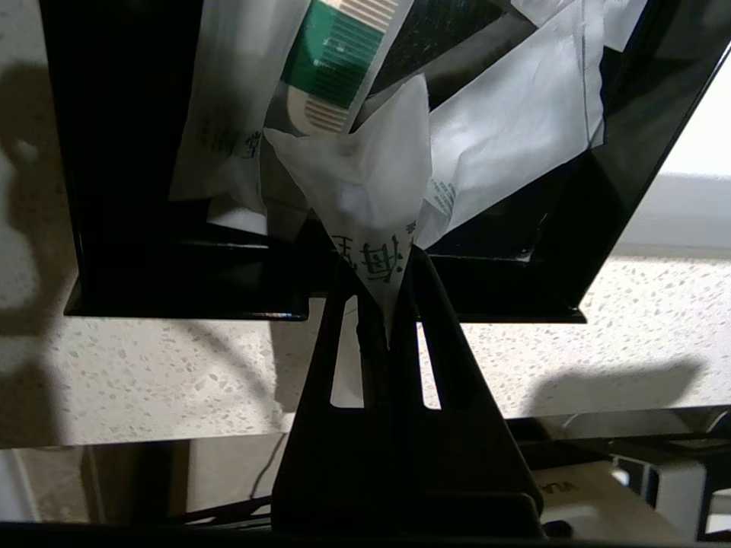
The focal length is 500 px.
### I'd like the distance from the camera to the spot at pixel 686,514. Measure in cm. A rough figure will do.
Roughly 49 centimeters from the viewpoint.

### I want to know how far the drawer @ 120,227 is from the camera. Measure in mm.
Estimated at 197 millimeters.

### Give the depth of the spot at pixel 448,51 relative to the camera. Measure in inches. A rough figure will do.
It's 7 inches away.

